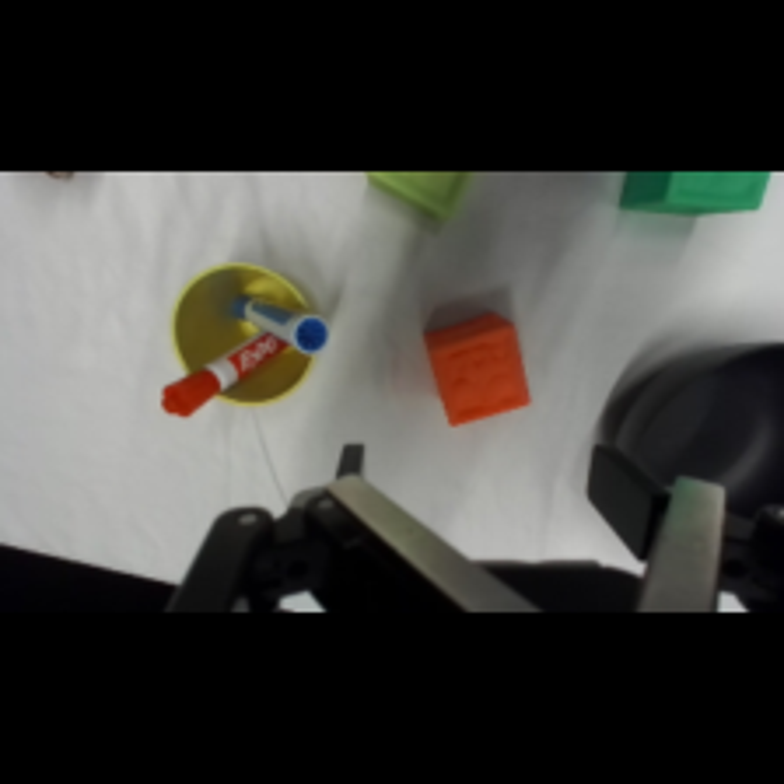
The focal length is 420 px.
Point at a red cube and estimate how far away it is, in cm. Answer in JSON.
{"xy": [477, 365], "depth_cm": 27.5}
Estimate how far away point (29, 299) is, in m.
0.303
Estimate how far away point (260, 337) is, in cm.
26.4
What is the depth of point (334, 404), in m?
0.333
